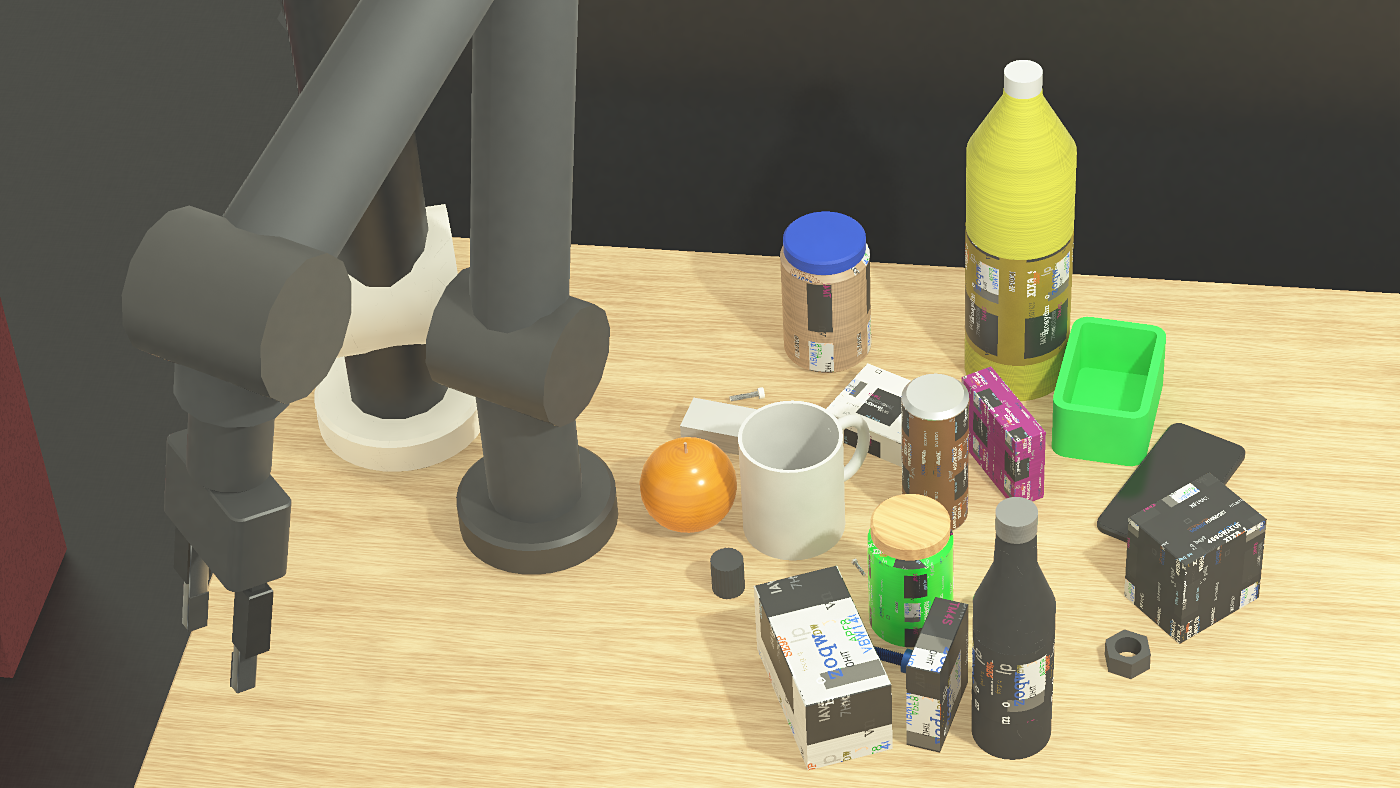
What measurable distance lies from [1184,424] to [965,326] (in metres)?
0.199

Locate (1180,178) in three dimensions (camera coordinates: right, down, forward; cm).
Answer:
(44.5, -20.0, 290.6)

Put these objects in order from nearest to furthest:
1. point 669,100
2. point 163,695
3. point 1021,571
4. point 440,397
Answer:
point 1021,571 < point 440,397 < point 669,100 < point 163,695

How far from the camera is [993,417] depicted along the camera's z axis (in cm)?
251.7

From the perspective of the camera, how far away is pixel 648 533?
2.542 meters

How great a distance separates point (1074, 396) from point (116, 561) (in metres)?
1.628

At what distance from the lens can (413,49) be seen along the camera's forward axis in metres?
2.061

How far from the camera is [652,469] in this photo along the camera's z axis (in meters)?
2.506

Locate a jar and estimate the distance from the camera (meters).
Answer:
[907, 565], 2.369 meters

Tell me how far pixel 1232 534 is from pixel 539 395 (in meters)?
0.537

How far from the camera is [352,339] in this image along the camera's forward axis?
252.5cm

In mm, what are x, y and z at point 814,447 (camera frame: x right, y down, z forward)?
(92, 43, 2530)

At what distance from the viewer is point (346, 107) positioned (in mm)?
2025

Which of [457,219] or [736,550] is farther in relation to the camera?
[457,219]

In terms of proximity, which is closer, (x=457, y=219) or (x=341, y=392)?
(x=341, y=392)

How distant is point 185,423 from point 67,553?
0.849ft

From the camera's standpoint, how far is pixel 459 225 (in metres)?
3.080

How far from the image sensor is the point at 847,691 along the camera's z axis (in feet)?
7.570
